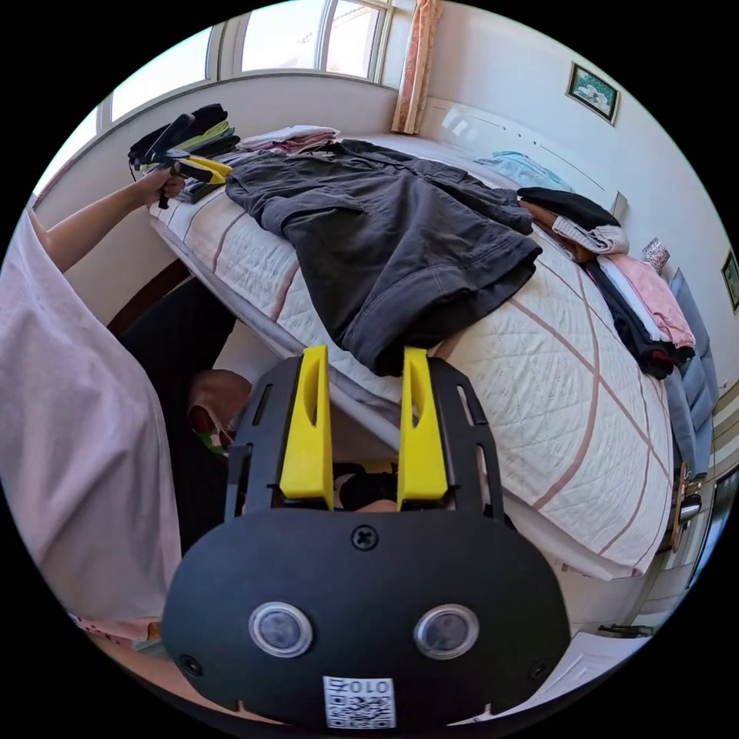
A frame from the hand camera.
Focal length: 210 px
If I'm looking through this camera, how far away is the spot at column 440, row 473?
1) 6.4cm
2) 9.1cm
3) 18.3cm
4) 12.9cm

1

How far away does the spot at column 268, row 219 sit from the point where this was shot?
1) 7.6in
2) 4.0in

1

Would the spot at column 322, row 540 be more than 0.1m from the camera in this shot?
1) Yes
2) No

2

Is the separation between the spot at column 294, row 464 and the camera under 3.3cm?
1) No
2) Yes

1

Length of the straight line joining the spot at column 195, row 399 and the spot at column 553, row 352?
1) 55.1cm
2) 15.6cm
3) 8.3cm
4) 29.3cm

1

